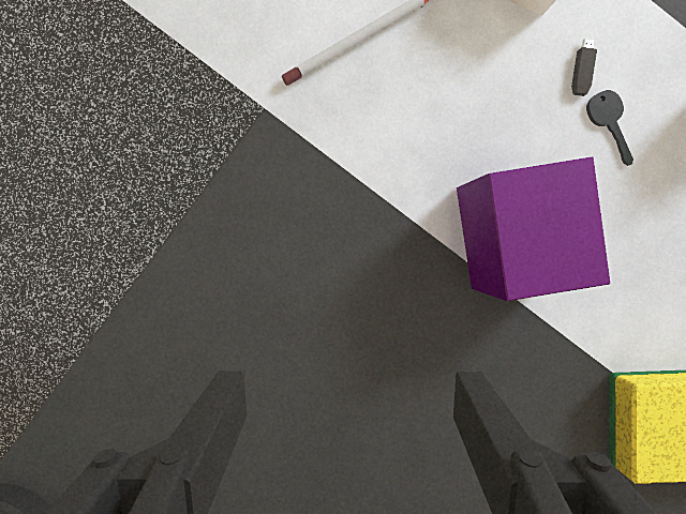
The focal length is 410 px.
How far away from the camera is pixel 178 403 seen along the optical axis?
11.88 inches

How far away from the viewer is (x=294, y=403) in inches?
11.94

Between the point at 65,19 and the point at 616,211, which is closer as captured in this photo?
the point at 616,211

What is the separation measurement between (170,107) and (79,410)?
79.7cm

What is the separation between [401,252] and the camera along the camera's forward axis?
0.984 feet

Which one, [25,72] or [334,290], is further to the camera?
[25,72]

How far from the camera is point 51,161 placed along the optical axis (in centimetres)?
92.8

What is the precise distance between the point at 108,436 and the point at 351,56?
33.0cm

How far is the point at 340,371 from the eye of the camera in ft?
0.994

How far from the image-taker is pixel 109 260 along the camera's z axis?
93.9cm

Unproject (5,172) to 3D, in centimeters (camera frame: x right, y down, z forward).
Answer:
(-76.4, -19.1, 92.7)

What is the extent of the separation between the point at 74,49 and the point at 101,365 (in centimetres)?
92.9

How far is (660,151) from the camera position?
0.300 m

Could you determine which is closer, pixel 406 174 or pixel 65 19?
pixel 406 174

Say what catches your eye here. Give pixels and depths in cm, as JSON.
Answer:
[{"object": "key", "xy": [609, 119], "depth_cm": 29.4}, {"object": "box", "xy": [534, 230], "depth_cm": 23.6}, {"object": "pen", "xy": [352, 41], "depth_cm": 28.5}, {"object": "plug", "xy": [584, 67], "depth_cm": 29.0}]

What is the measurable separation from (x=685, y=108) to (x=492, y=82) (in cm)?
14.3

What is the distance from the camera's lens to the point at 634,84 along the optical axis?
0.298 meters

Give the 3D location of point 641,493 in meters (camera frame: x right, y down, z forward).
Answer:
(0.226, 0.179, 0.310)
